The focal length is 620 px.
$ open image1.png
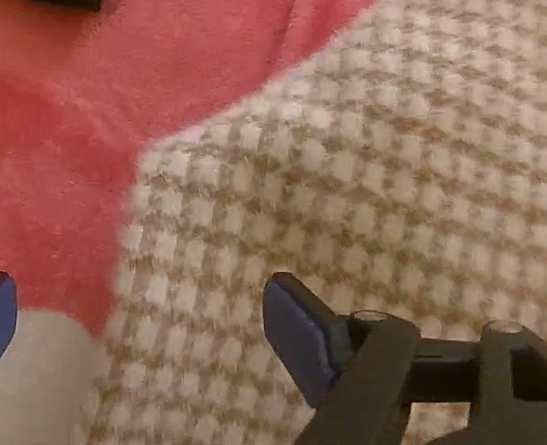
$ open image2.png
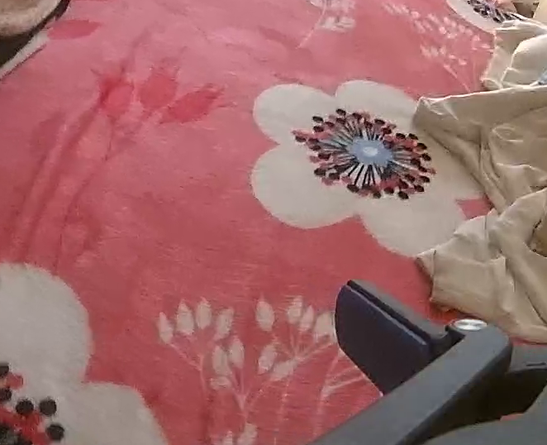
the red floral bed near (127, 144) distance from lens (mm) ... 468
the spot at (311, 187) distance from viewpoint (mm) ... 482
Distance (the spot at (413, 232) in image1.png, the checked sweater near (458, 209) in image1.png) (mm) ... 17
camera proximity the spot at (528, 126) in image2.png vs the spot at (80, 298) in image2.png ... spot at (80, 298) in image2.png
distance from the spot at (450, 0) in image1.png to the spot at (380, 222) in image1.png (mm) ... 96
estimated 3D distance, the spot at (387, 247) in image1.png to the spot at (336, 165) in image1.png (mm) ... 31
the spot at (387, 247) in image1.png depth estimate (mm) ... 197
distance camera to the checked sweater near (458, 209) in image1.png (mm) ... 198
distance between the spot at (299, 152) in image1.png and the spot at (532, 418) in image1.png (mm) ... 142
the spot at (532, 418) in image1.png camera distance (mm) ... 71
